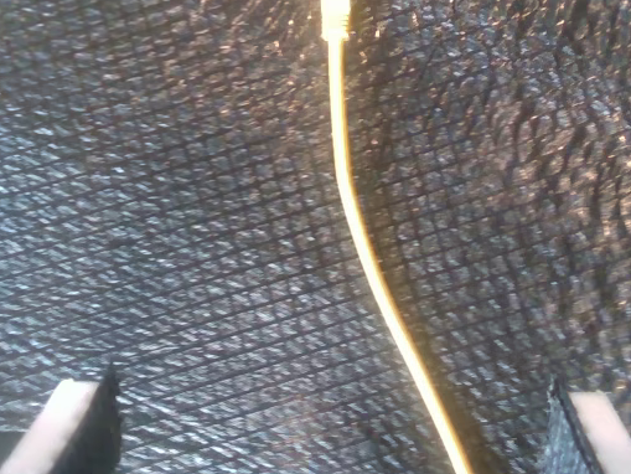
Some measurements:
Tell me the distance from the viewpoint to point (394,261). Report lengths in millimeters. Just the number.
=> 345
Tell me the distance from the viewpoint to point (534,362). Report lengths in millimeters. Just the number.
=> 345
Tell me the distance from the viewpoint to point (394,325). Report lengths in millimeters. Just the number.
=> 345
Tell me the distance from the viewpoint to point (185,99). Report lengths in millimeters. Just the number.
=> 345
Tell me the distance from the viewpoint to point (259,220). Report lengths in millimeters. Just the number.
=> 347
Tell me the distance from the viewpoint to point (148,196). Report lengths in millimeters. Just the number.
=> 348
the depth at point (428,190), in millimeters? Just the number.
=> 341
